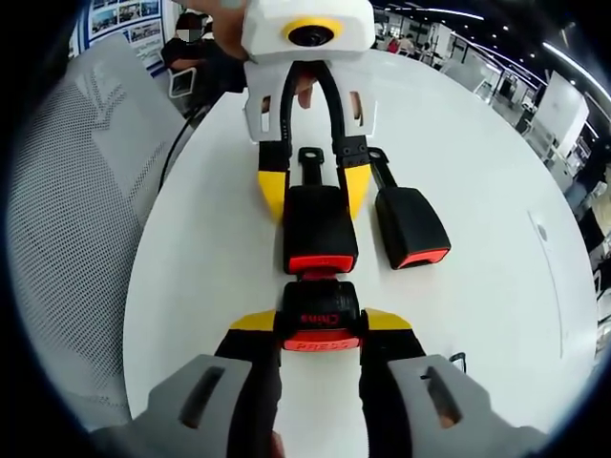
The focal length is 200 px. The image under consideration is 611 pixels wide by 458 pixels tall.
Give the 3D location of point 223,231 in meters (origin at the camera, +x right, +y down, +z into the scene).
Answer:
(-0.080, 0.002, 0.172)

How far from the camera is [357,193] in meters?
0.155

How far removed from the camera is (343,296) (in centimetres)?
12.6

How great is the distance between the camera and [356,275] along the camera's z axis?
15.8 cm

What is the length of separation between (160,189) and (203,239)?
122 millimetres

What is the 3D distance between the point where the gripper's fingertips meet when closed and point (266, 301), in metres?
0.041

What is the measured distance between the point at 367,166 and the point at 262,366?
0.469 feet

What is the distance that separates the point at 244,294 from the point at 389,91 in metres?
0.540

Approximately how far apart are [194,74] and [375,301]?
5.990 ft

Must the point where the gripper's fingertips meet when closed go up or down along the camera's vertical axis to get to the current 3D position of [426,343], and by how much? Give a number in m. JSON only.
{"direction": "down", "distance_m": 0.031}

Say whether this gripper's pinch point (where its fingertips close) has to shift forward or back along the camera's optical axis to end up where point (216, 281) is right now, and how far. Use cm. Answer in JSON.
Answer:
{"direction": "forward", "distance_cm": 2.1}

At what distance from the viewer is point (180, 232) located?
16.8 cm

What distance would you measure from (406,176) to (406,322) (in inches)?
7.63

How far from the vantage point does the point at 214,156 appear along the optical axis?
9.08 inches

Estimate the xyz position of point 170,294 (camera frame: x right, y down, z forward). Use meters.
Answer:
(-0.120, 0.056, 0.135)

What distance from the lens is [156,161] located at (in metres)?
0.211

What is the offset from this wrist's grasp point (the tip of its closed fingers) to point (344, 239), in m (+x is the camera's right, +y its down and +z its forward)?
(0.018, -0.054, 0.011)

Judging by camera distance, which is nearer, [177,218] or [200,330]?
[200,330]

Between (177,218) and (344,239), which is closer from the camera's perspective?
(344,239)

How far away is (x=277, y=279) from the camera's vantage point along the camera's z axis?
0.501 feet

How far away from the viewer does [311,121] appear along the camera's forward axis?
28.1cm

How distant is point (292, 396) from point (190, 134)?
0.368 meters

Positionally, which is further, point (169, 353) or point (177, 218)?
point (177, 218)

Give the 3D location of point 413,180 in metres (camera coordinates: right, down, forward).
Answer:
(0.127, -0.060, 0.225)

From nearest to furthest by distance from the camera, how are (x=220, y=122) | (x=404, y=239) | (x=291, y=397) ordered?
(x=291, y=397), (x=404, y=239), (x=220, y=122)

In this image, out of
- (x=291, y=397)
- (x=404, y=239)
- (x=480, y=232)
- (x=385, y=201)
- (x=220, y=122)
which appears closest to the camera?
(x=291, y=397)

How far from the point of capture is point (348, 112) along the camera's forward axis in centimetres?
12.5
